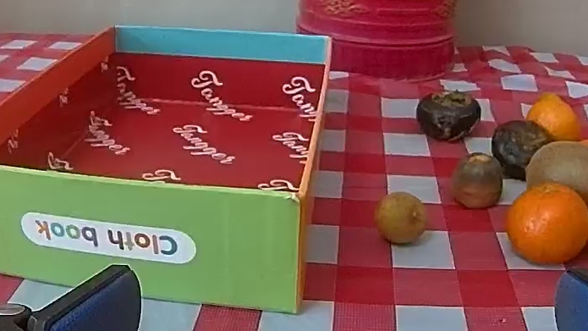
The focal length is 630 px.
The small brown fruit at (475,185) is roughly 29 millimeters across.
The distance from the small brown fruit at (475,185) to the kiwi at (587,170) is 64 millimeters.
